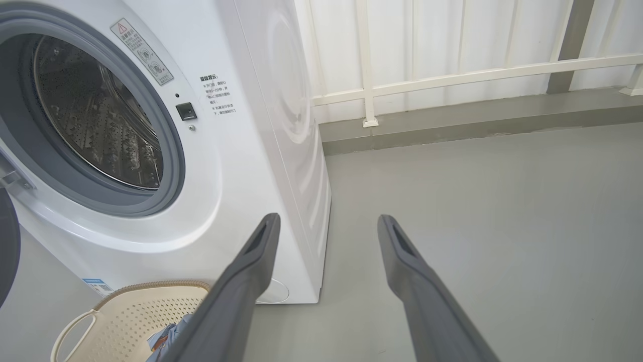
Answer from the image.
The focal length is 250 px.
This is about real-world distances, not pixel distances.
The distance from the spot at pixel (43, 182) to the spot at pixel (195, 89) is 40.9 cm.
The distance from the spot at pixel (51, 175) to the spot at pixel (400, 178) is 89.1 cm.
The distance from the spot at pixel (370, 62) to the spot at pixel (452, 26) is 32.9 cm.
